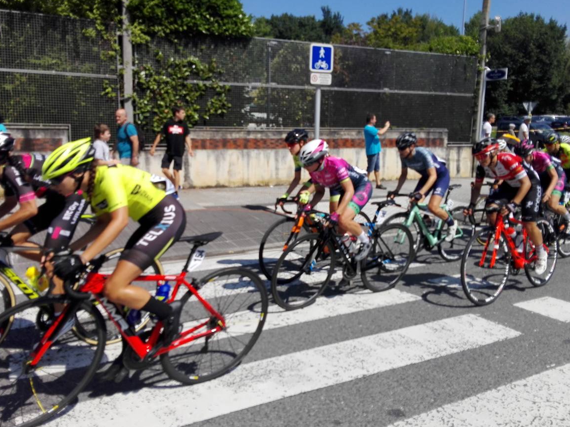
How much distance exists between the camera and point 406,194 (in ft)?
25.4

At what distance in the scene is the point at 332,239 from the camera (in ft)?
20.7

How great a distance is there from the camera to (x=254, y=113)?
14.9 m

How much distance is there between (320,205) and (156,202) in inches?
313

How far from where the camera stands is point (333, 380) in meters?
4.57

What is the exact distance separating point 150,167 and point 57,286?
31.6ft

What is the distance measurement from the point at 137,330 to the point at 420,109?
597 inches

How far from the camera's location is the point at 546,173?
8.02 meters

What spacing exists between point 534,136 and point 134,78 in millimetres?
10268

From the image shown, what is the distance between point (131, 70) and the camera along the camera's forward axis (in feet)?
43.4

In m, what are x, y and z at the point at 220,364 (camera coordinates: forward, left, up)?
(4.69, 0.50, -1.18)

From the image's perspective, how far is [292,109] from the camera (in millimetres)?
15498

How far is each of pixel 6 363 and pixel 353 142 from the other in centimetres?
1279

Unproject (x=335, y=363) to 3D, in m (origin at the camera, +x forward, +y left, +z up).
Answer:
(4.88, -0.41, -1.22)

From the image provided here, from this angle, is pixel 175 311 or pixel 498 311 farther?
pixel 498 311

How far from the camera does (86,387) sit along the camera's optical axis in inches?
172

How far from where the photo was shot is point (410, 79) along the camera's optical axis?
57.7 ft

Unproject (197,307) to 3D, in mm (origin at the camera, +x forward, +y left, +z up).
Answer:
(4494, 655, -699)

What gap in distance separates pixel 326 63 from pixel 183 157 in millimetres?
5008

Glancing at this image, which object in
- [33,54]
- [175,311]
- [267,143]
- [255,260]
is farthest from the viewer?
[267,143]

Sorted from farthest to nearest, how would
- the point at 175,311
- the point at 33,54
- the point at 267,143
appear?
the point at 267,143
the point at 33,54
the point at 175,311

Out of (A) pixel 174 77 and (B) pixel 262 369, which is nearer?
(B) pixel 262 369

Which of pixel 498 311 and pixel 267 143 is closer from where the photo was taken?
pixel 498 311
